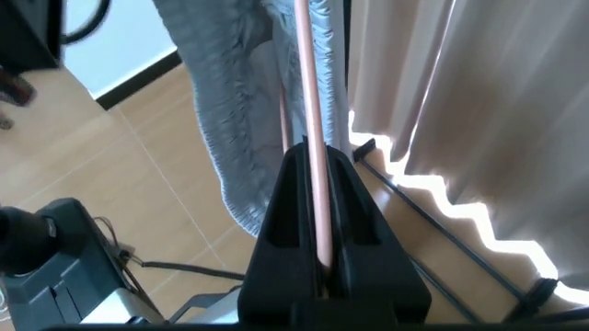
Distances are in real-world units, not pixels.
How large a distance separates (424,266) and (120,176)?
1342mm

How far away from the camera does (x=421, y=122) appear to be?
0.954 metres

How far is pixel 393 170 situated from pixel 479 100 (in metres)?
0.478

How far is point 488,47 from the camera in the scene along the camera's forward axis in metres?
0.620

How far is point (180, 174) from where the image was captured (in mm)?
1329

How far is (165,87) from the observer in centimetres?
161.4

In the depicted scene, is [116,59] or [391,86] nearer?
[391,86]

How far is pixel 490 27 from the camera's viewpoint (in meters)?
0.587

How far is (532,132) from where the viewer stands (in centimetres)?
69.8

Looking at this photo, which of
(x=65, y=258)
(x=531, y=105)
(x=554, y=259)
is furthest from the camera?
(x=554, y=259)

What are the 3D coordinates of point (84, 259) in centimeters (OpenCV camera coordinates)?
(-30.6, 13.8, 43.3)

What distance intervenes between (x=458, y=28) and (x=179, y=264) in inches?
45.04

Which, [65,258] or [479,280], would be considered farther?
[479,280]

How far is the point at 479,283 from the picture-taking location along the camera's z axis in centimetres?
94.8

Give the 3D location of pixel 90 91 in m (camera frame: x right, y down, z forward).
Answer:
(-1.073, -0.397, 1.572)

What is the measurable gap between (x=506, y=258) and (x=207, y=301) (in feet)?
3.113

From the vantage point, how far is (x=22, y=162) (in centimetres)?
154.6

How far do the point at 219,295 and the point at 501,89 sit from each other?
0.877m

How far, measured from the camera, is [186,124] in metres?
1.462

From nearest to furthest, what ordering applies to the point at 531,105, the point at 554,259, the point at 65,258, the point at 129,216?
the point at 65,258 → the point at 531,105 → the point at 554,259 → the point at 129,216

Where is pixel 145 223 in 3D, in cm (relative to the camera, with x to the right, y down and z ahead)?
(-61.1, 24.3, 124.0)

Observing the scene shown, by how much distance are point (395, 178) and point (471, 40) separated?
0.611 meters

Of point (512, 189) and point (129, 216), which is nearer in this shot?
point (512, 189)
